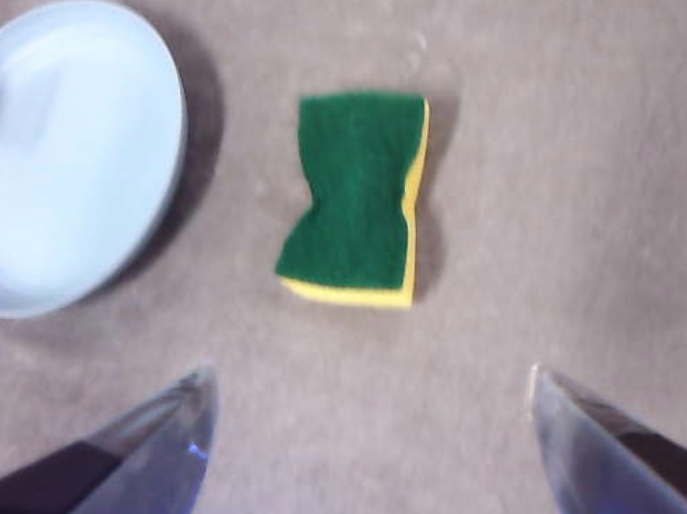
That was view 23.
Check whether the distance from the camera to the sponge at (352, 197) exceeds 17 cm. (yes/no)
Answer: Yes
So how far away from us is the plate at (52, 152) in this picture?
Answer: About 41.9 cm
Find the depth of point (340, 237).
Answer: About 30.1 cm
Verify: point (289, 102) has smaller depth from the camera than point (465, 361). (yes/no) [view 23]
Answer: No
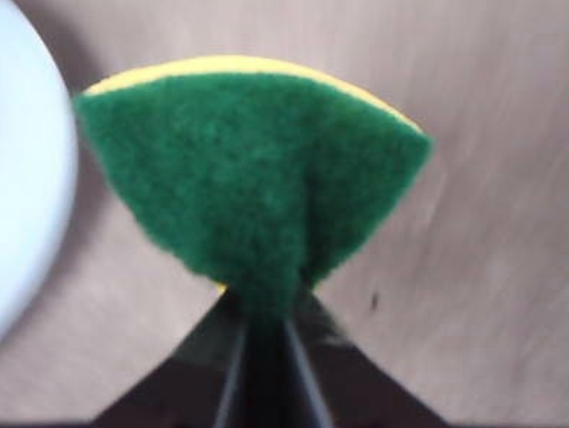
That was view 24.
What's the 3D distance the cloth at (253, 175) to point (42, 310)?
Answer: About 17.7 cm
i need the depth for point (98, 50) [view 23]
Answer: About 42.0 cm
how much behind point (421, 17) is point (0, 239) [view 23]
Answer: About 6.2 cm
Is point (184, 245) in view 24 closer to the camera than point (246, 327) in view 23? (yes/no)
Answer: Yes
